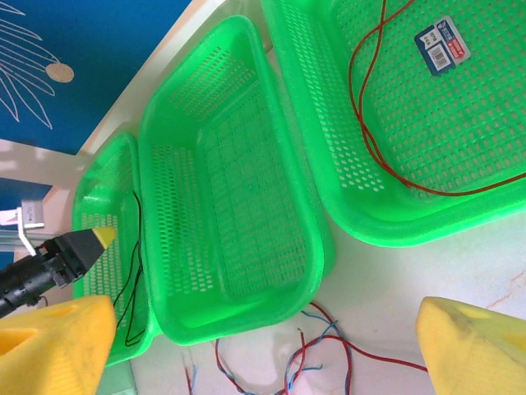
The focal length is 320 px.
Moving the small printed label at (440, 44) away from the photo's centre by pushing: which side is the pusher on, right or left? left
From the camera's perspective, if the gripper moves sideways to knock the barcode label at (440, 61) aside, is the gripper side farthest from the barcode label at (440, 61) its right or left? left
